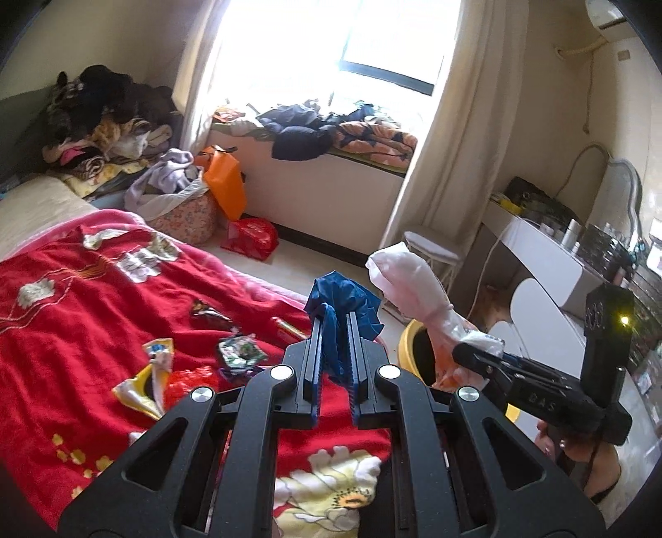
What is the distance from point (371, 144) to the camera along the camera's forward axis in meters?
1.332

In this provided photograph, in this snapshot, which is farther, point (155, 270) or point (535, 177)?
point (535, 177)

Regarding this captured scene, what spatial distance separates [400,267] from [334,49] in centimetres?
234.5

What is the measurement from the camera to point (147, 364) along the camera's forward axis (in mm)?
237

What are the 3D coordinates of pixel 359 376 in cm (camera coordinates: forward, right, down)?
(7.9, 1.0, 3.7)

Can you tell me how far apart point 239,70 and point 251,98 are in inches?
11.62

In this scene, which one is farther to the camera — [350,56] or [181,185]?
[350,56]

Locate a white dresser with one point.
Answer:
(550, 265)

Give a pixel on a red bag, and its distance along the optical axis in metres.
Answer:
(250, 238), 1.451 metres

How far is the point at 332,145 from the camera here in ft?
4.521

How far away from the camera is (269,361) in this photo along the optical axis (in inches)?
12.08

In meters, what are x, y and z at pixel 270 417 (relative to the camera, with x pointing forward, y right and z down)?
(0.059, -0.016, 0.042)

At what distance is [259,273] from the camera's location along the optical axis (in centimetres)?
134.9

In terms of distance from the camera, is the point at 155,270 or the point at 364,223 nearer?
the point at 155,270

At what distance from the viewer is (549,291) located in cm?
56.6

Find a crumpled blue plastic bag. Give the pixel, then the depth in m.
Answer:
(346, 302), 0.129 m

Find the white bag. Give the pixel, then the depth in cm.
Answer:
(410, 286), 22.6 cm

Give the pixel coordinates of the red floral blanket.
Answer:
(83, 311)

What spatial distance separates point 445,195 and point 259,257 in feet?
3.691

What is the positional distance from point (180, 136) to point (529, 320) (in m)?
2.121

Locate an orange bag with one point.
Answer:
(224, 178)

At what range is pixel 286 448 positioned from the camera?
0.212 meters

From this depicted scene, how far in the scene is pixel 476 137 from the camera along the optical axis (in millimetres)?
1078
